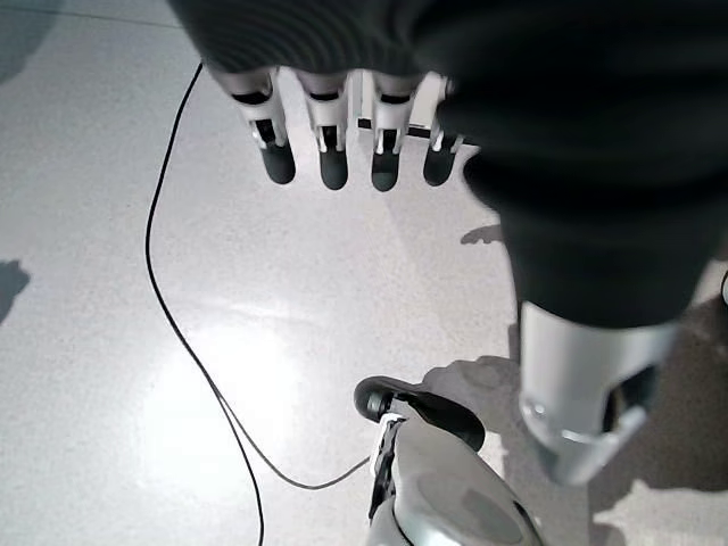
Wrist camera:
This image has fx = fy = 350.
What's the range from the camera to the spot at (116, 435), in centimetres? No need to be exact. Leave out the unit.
52
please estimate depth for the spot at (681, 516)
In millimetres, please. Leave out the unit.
486
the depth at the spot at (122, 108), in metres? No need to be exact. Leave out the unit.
0.66
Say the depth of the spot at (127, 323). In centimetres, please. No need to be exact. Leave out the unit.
56
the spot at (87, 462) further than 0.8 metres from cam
no
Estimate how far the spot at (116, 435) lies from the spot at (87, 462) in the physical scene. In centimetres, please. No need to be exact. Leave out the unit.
5
